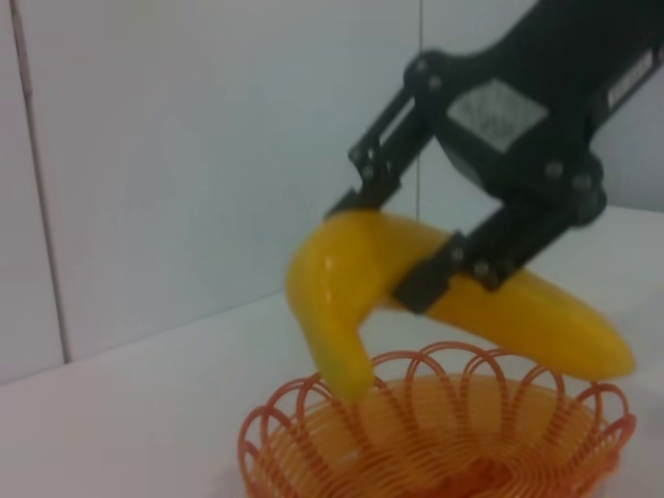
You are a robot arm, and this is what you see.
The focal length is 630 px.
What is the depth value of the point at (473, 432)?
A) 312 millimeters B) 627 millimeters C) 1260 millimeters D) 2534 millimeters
A
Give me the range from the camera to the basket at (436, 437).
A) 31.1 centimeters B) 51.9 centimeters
A
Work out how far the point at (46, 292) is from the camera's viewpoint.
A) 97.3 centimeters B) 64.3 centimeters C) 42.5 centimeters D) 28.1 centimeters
C
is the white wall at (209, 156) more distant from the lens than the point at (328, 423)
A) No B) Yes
B
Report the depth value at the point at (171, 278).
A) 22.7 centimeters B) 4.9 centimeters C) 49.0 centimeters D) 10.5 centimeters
C
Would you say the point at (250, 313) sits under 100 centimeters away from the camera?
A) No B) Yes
B
